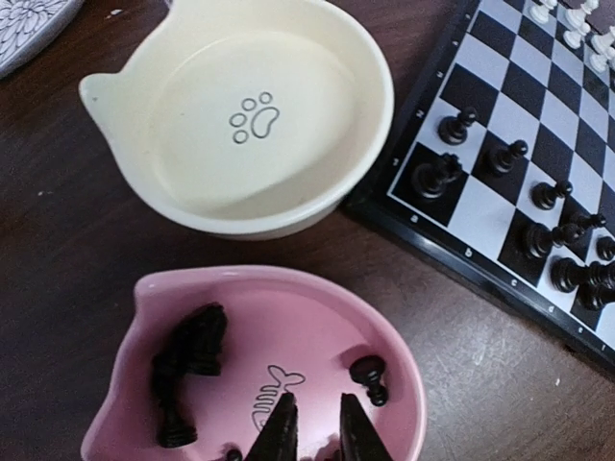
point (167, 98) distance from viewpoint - 14.8 cm
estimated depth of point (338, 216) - 15.8 cm
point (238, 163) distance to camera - 14.7 cm
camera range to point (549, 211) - 14.8 cm
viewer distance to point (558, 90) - 16.0 cm
